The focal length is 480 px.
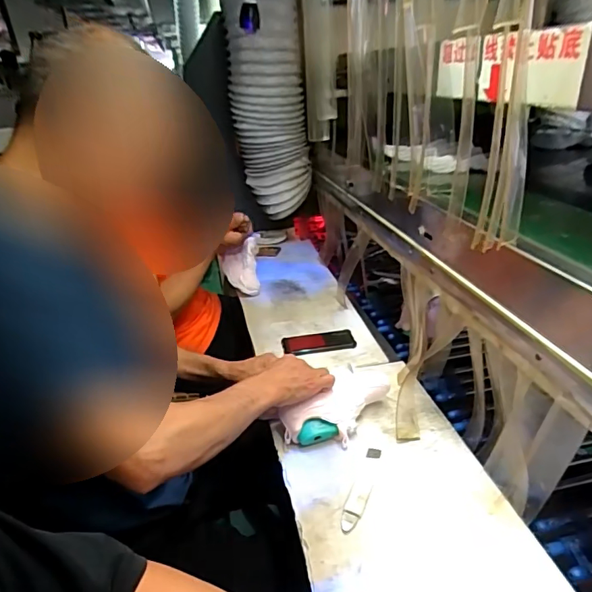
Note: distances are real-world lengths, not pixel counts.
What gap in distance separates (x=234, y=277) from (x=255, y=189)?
0.438 metres

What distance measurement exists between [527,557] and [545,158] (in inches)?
40.57

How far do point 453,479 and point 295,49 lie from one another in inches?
49.46

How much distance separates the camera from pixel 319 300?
4.322 ft

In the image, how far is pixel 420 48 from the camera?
96.4cm

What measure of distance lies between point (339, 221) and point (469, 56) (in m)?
0.735

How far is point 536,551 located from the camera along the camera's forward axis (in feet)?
1.785

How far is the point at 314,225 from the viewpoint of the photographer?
2.147 meters

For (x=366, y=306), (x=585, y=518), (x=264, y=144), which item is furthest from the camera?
(x=264, y=144)

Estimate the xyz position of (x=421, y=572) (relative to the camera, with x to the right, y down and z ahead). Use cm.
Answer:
(15.3, 33.7, 53.0)

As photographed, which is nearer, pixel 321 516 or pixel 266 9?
pixel 321 516

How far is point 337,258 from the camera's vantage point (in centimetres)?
168.6

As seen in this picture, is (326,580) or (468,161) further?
(468,161)

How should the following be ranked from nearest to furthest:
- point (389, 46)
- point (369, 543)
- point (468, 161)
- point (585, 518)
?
point (369, 543), point (585, 518), point (468, 161), point (389, 46)

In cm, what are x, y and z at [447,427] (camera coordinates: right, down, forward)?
(25.7, 22.5, 78.1)

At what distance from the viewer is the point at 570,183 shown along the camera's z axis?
52.11 inches

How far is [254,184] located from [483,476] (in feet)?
4.202

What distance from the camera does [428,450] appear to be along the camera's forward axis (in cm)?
73.3

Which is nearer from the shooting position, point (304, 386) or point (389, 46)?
point (304, 386)

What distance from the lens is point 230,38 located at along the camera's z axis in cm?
152.0

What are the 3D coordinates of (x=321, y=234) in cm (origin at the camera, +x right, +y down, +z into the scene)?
(11.6, -23.8, 215.3)

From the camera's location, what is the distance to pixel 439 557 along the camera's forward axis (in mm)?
551

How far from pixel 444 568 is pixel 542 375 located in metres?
0.263
